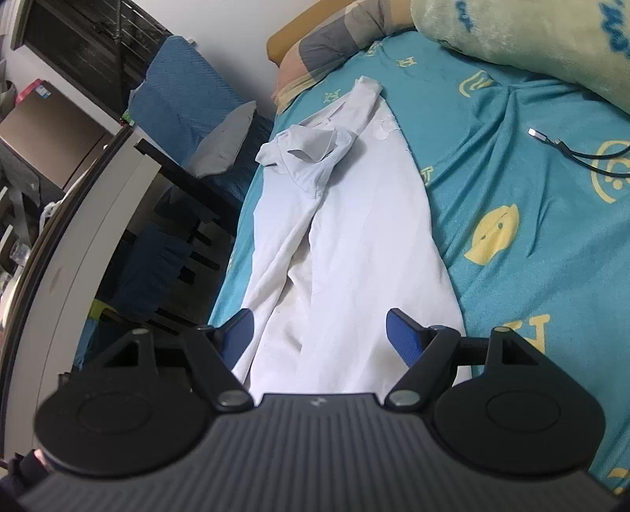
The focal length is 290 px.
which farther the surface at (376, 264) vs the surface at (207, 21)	surface at (207, 21)
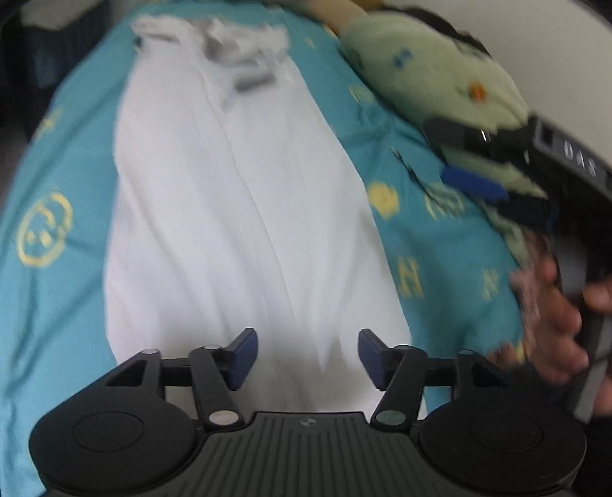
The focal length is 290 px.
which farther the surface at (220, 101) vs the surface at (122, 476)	surface at (220, 101)
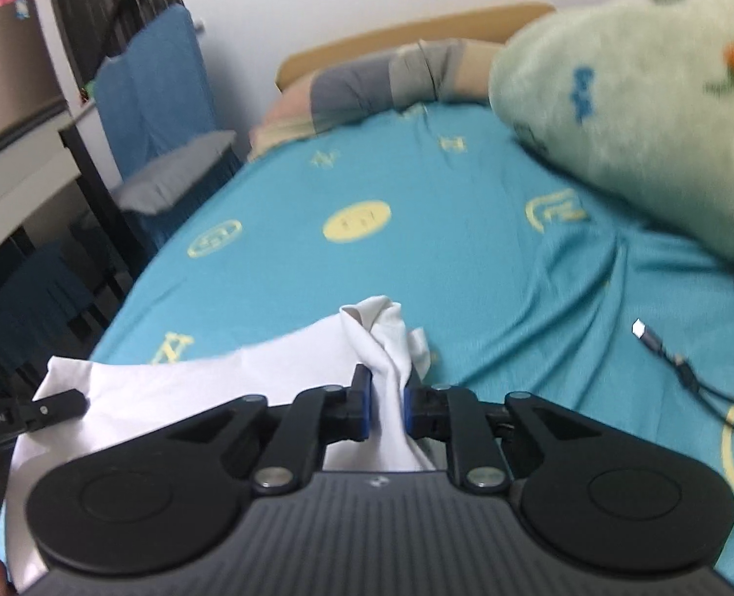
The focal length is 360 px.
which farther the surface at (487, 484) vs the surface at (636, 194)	surface at (636, 194)
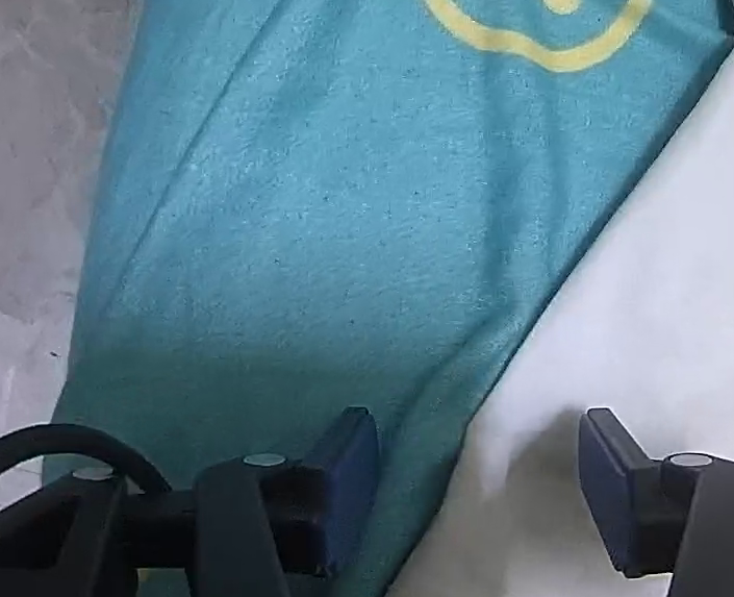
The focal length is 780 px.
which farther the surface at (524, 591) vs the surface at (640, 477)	surface at (524, 591)
